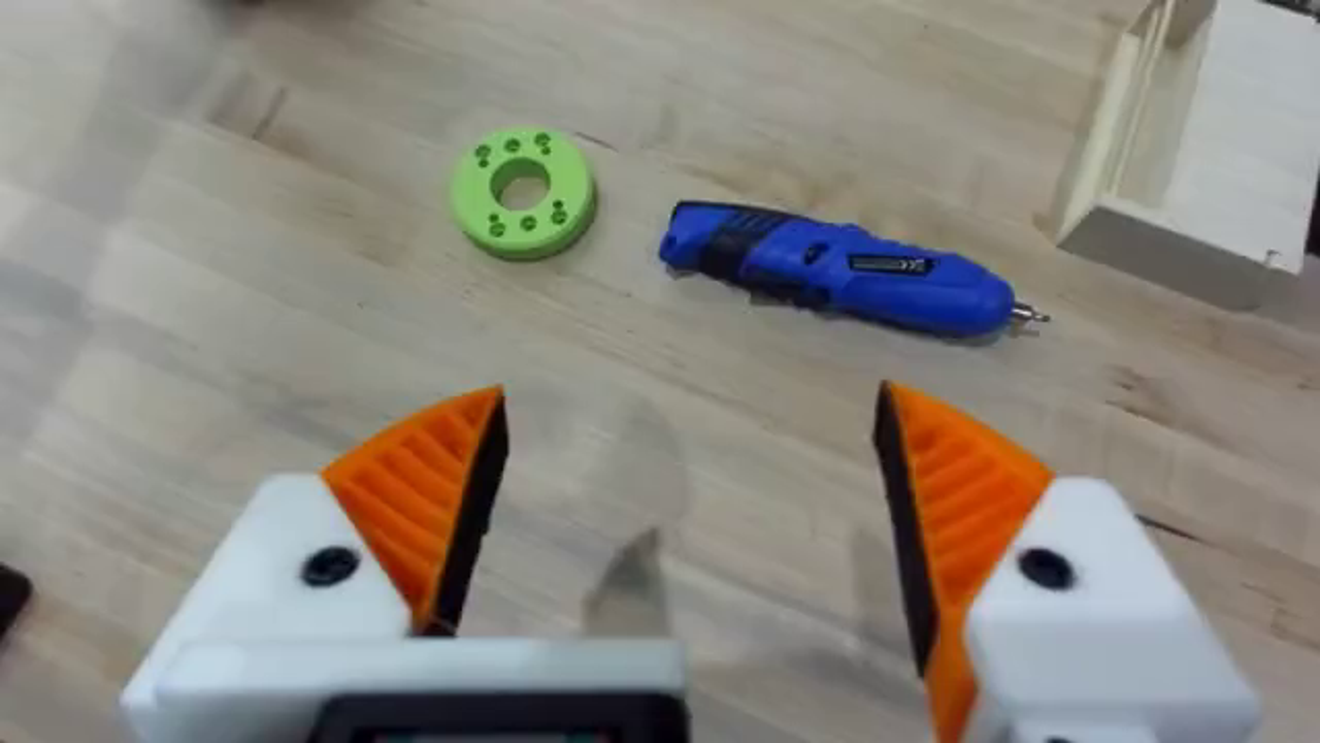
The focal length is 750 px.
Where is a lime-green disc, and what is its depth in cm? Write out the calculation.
Position in the image: (516, 153)
Edges: (450, 194), (595, 194)
Size in the image = 595 − 450 = 145 px
Real size ≈ 9.0 cm
Depth = focal length × real size ÷ size in the image = 750 × 9.0 ÷ 145 = 46.6 cm
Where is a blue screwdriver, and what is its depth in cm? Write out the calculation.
Position in the image: (817, 265)
Edges: (666, 231), (1035, 309)
Size in the image = √((1035 − 666)² + (309 − 231)²) = 377 px
Real size ≈ 22.5 cm
Depth = focal length × real size ÷ size in the image = 750 × 22.5 ÷ 377 = 44.8 cm
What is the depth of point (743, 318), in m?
0.462
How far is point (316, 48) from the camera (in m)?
0.530
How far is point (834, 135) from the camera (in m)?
0.504
